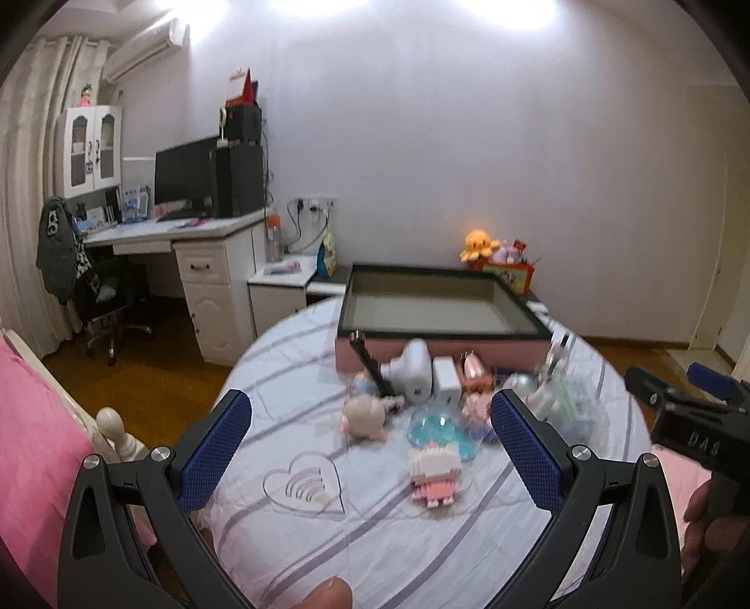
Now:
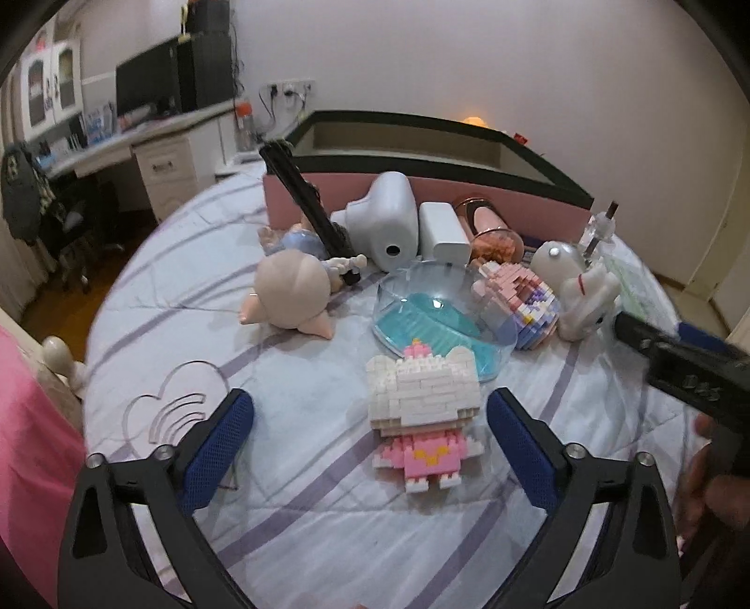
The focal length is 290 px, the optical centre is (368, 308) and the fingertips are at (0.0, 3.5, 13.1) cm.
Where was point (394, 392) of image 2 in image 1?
[421, 462]
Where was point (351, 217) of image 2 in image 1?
[393, 370]
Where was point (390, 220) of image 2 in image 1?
[416, 375]
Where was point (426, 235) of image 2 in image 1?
[436, 381]
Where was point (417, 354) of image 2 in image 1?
[431, 447]
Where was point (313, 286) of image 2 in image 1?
[378, 415]
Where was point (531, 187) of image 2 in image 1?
[505, 338]
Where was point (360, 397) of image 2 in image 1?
[404, 468]
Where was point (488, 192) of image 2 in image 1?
[476, 346]
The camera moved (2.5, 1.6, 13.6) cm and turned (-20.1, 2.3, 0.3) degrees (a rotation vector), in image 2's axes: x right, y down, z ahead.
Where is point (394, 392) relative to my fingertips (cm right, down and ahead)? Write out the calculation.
Same point in image 1: (421, 462)
Lens distortion: too large to triangulate
Estimated depth ≈ 9.7 cm
Right of the camera = (x − centre x) × depth ÷ focal length = (394 − 368) × 9.7 ÷ 290 = 0.9 cm
Down from the camera = (y − centre y) × depth ÷ focal length = (392 − 308) × 9.7 ÷ 290 = 2.8 cm
From the fingertips = (right, down, depth) − fingertips = (0.9, 2.8, 9.7) − (0.0, 3.5, 13.1) = (0.9, -0.7, -3.4) cm
Between the fingers? maybe
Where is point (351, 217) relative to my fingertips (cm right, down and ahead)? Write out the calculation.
Same point in image 1: (393, 370)
Lens distortion: too large to triangulate
Estimated depth ≈ 17.0 cm
Right of the camera ≈ -1.0 cm
Down from the camera ≈ -5.5 cm
From the fingertips = (right, down, depth) − fingertips = (-1.0, -5.5, 17.0) − (0.0, 3.5, 13.1) = (-1.0, -9.0, 3.9) cm
Between the fingers? no
